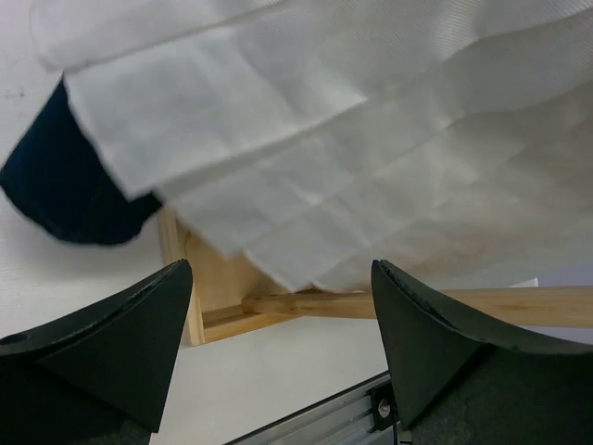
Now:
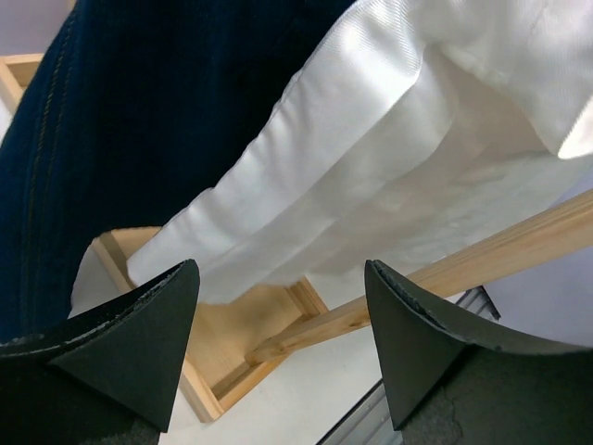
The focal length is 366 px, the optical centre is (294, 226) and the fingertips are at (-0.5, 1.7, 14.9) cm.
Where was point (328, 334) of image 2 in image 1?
[358, 312]
